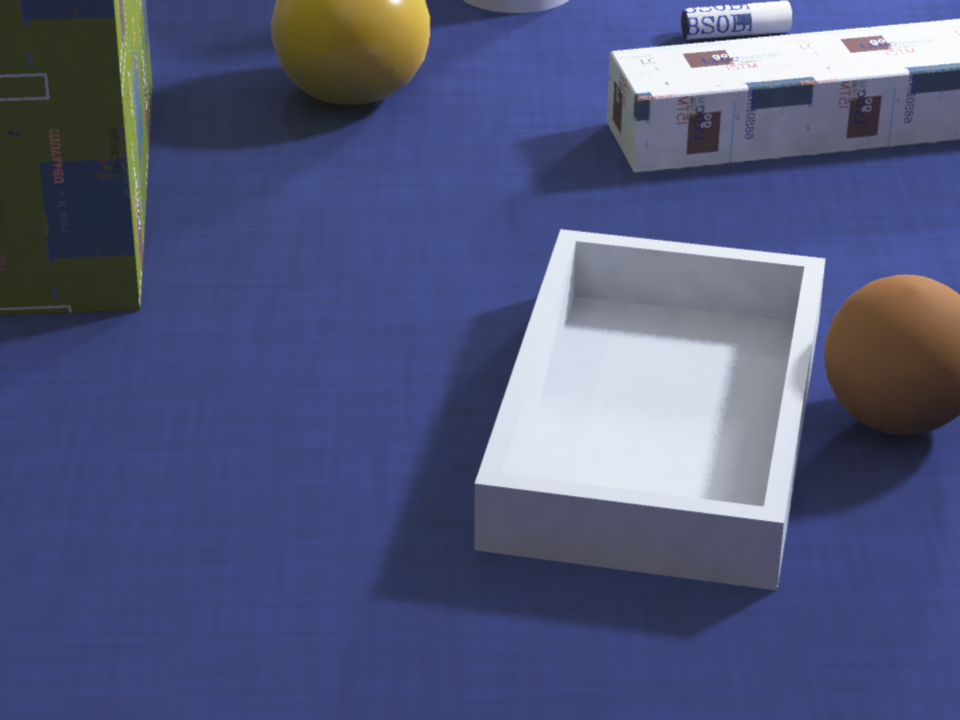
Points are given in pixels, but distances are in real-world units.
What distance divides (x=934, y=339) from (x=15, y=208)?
0.339 m

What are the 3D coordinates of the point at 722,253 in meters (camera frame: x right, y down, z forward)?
(0.092, -0.040, 0.909)

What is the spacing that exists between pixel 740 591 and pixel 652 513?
40 millimetres

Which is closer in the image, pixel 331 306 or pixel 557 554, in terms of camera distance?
pixel 557 554

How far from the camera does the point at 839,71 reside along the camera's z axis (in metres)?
1.018

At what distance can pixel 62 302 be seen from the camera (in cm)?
91.9

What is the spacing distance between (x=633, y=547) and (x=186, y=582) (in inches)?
5.79

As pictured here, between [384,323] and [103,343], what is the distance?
0.349ft

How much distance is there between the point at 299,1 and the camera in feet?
3.377

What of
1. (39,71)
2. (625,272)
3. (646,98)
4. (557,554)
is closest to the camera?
(557,554)

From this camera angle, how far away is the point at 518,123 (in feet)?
3.450

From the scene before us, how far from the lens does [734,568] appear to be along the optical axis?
0.786m

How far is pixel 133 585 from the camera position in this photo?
787 millimetres

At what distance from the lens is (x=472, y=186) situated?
3.299 feet

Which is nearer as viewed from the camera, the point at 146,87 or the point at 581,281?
the point at 581,281

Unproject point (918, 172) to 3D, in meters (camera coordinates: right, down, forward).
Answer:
(0.186, -0.079, 1.018)

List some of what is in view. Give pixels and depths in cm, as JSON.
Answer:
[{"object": "ball", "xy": [897, 355], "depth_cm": 82.5}, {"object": "tray", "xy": [655, 411], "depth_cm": 86.6}]

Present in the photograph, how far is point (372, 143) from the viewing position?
103.5 centimetres
